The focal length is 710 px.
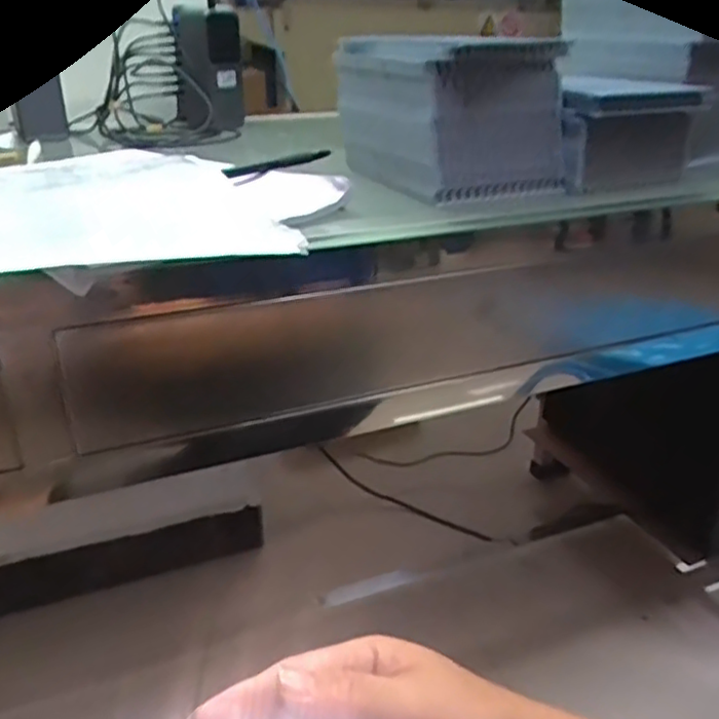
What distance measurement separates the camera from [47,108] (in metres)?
0.761

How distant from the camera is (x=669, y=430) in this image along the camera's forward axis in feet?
3.405

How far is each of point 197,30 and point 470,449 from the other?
3.098ft

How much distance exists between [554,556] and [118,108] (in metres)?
0.932

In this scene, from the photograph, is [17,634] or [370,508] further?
[370,508]

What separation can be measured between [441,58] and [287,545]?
933 mm

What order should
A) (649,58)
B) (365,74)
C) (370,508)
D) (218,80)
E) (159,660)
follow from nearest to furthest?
(365,74) → (649,58) → (218,80) → (159,660) → (370,508)

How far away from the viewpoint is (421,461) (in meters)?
1.487

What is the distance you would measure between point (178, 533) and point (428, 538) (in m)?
0.451

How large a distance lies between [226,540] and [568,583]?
0.574 m

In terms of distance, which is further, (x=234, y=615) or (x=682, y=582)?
(x=234, y=615)

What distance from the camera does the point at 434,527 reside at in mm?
1329

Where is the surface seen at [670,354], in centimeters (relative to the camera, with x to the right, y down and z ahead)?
(32.9, -0.5, 75.1)

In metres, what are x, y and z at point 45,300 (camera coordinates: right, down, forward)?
(-0.175, -0.033, 0.395)

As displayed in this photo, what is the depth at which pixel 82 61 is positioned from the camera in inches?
29.32

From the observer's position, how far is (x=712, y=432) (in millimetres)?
999

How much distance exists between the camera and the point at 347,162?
0.627 metres

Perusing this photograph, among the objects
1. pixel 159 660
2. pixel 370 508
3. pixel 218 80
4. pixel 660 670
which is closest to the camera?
pixel 218 80

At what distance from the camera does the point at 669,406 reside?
970mm

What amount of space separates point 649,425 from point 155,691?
917 millimetres

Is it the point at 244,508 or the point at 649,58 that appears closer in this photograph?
the point at 649,58

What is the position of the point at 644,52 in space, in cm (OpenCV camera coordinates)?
(25.3, -27.2, 62.9)

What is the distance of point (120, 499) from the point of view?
113.9 cm
